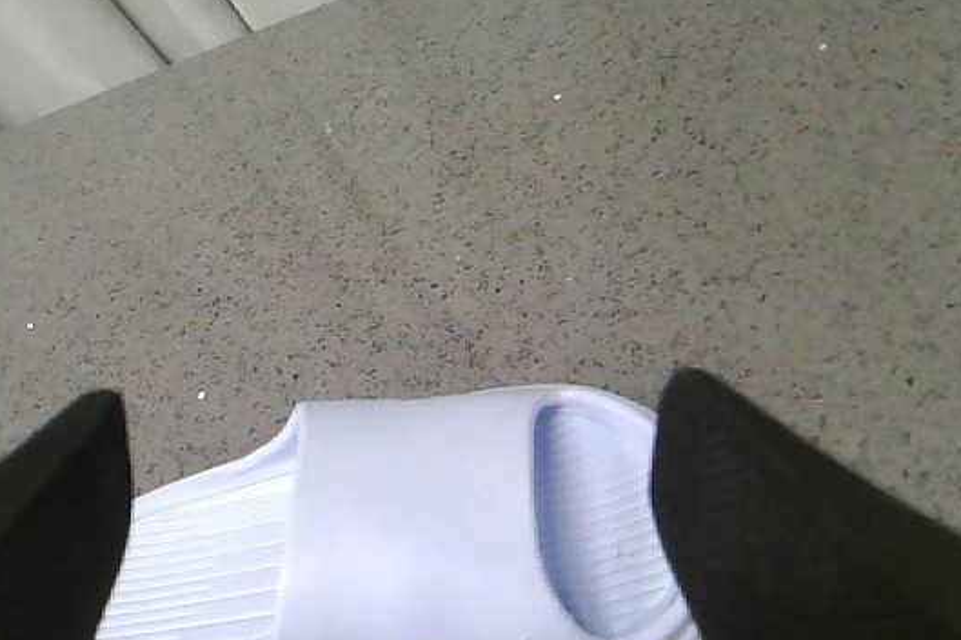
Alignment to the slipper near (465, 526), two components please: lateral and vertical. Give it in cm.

right 2.2 / down 10.9

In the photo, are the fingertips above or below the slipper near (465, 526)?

above

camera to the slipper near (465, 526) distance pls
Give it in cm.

26.1

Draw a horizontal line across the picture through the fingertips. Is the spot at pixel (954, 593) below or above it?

below

